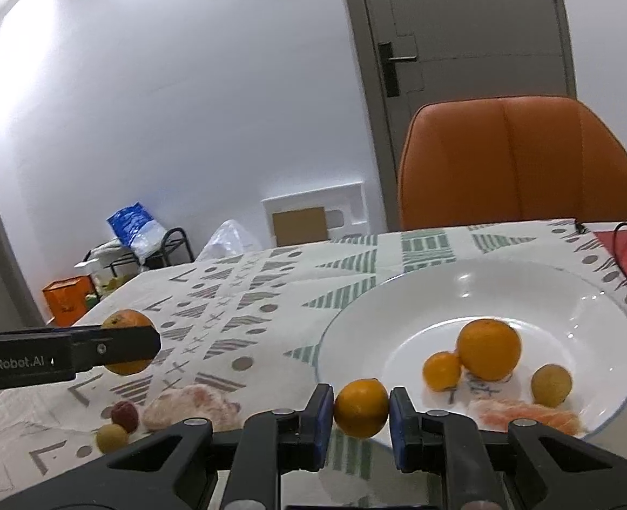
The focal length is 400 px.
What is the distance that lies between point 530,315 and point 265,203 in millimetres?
1621

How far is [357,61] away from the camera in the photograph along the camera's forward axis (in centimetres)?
152.4

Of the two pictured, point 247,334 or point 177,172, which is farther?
point 177,172

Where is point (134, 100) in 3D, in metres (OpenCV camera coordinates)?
(-0.916, -0.793, 1.795)

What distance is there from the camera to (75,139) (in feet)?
6.40

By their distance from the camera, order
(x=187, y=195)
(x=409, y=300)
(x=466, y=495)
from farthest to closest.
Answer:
1. (x=187, y=195)
2. (x=409, y=300)
3. (x=466, y=495)

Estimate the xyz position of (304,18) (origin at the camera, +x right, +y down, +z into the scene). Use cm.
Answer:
(-6.8, -100.4, 149.7)

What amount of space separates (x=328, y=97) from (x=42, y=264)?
2.22 metres

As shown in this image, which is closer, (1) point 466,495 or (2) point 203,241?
(1) point 466,495

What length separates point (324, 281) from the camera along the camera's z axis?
17.08 inches

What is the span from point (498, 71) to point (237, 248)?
132.6 centimetres

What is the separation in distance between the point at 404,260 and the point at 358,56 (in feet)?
4.47

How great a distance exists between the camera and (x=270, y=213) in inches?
71.82

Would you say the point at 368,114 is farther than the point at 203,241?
No

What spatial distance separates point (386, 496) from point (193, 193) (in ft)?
6.25

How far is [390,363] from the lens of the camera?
0.27m

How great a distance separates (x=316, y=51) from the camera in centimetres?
154.4

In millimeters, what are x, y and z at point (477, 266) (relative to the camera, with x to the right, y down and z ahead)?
(133, 7, 311)

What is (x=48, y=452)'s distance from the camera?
10.48 inches

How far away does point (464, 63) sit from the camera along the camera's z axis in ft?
4.66

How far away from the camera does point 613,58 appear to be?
37.14 inches

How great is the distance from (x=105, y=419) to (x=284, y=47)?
1.63 metres

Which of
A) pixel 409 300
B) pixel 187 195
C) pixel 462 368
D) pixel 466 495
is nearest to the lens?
pixel 466 495
